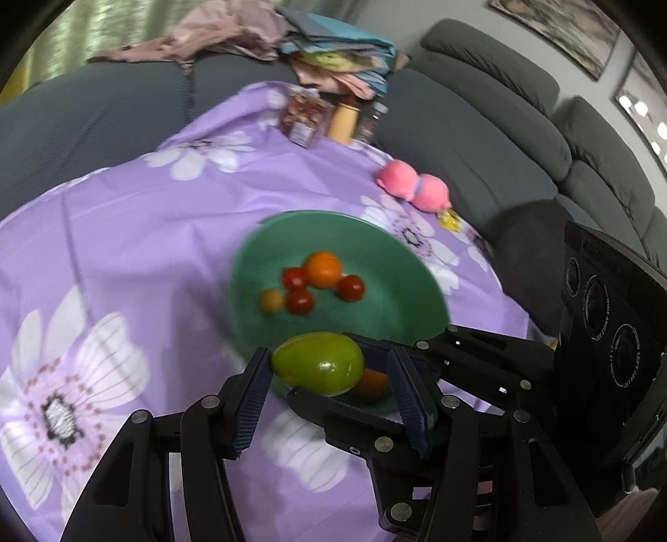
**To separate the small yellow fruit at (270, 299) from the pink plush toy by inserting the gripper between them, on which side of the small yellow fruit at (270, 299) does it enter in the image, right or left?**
right

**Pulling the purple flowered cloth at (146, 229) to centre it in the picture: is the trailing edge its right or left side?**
left

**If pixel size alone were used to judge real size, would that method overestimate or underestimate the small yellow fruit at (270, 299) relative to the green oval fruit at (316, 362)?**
underestimate

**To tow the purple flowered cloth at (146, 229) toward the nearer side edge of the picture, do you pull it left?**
yes

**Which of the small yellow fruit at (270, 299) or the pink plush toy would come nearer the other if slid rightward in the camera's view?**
the small yellow fruit

